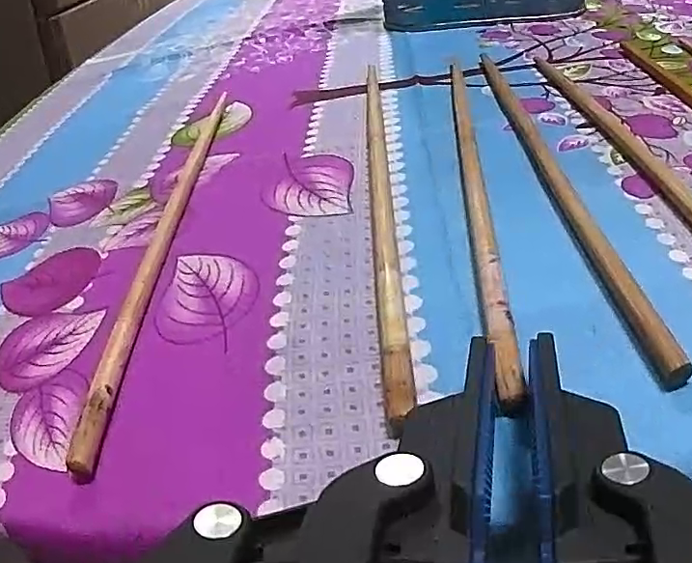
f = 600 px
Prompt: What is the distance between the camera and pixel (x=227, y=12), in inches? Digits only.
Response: 22.7

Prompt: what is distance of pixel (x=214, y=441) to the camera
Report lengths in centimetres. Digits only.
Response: 13.7

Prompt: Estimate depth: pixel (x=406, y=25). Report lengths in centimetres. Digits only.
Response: 38.1

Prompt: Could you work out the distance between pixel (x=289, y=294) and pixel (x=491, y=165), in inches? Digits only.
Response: 3.6

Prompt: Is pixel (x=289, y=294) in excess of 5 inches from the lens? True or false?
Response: true

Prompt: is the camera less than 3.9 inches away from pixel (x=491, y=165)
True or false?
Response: false

